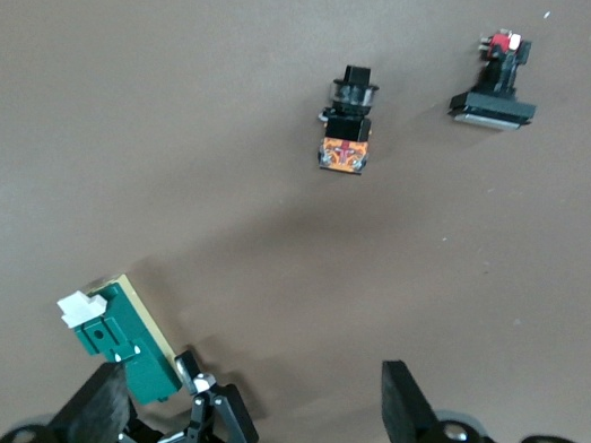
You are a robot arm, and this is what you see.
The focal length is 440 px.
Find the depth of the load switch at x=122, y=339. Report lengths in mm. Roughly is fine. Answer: 373
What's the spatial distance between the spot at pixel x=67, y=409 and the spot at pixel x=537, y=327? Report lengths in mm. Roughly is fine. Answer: 394
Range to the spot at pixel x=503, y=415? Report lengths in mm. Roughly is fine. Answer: 424
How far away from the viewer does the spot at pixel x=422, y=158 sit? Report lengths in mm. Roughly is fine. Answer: 354
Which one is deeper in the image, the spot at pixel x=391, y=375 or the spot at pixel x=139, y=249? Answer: spot at pixel x=139, y=249
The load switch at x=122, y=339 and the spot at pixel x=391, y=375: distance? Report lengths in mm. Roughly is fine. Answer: 300
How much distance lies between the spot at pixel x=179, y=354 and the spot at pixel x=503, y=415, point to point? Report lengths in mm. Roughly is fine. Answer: 319
